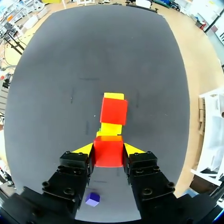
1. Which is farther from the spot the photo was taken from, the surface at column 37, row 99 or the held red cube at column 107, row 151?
I think the surface at column 37, row 99.
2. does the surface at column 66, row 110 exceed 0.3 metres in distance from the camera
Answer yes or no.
no
